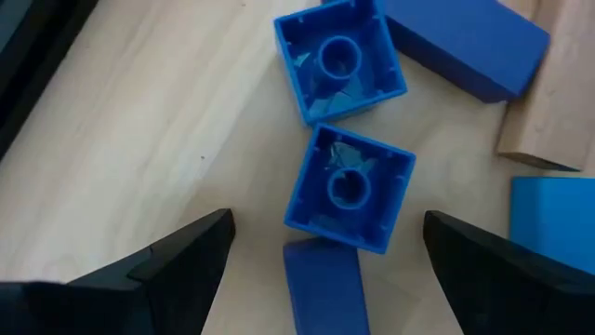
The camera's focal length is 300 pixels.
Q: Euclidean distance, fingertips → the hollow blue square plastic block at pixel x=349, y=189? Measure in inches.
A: 0.7 inches.
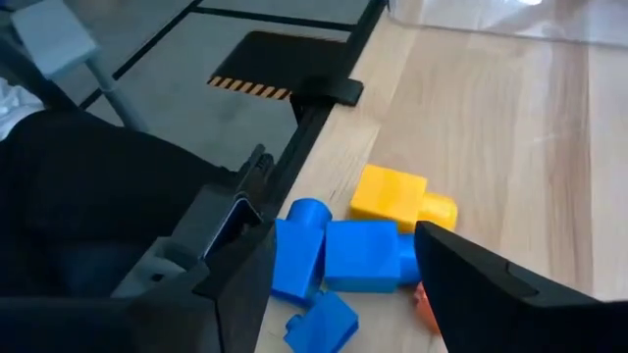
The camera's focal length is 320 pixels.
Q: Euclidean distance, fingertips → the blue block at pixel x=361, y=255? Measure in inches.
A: 2.3 inches.
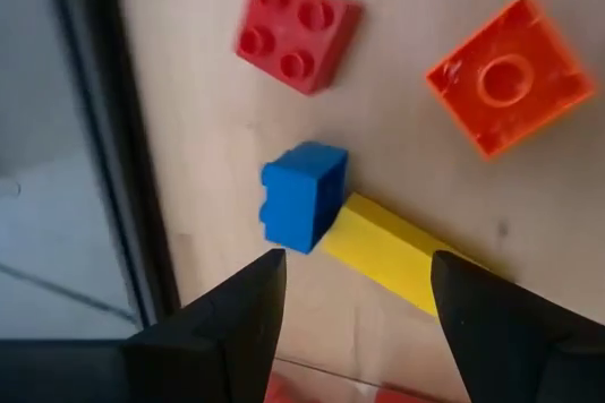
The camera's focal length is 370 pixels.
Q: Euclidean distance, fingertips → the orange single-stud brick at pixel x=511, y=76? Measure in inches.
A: 2.6 inches.
